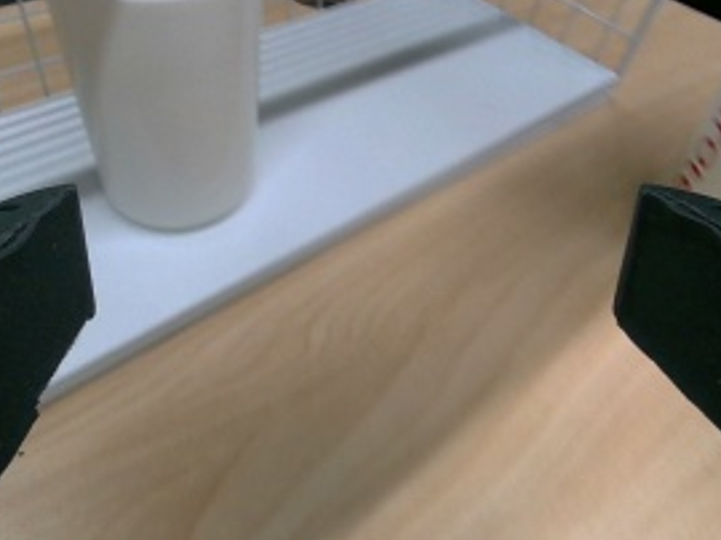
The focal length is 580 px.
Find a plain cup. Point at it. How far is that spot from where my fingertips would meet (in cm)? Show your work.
Where the fingertips would meet: pixel (364, 232), depth ≈ 11.2 cm
Plain cup: pixel (153, 62), depth ≈ 18.1 cm
Ahead = object depth - fingertip depth = 18.1 - 11.2 = 6.9 cm
Right of the fingertips ≈ -6.0 cm
Down from the fingertips ≈ -5.2 cm
Total distance = √(ahead² + right² + down²) = √(6.9² + (-6.0)² + (-5.2)²) = 10.5 cm
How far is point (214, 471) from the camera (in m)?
0.193
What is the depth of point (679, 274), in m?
0.078
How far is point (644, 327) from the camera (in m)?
0.085
